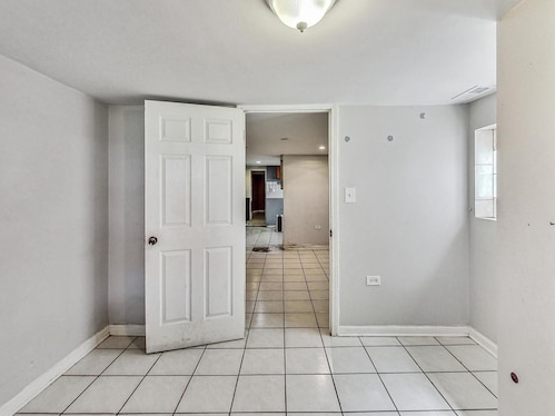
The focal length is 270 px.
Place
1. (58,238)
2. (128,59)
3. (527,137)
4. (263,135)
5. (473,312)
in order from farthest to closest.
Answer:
1. (263,135)
2. (473,312)
3. (58,238)
4. (128,59)
5. (527,137)

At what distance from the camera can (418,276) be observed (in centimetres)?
252

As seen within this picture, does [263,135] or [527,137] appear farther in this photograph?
[263,135]

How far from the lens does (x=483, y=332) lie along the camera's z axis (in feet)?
7.71

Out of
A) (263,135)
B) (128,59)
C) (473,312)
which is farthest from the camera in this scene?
(263,135)

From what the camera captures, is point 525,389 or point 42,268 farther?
point 42,268

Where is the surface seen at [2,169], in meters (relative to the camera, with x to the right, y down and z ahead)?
(-1.64, -0.23, 1.61)

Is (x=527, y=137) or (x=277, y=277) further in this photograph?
(x=277, y=277)

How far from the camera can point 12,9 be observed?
1152mm

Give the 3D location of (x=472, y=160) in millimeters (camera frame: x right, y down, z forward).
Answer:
(1772, -434, 2419)

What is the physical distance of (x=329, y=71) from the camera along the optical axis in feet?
5.84

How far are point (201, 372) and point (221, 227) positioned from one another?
3.72 feet

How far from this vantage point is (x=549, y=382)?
1.04 meters

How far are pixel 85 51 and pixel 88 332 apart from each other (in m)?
2.17

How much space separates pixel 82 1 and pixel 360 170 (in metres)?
2.20

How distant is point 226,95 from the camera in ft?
7.30

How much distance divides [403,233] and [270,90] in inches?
69.0

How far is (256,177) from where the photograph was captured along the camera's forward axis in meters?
11.6

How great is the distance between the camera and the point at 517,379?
117cm

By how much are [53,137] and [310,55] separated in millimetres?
1902

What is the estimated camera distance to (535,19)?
1.05 meters

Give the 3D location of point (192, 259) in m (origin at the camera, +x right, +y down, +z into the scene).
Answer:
(-0.75, 0.45, 2.38)

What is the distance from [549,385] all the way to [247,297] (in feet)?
9.54
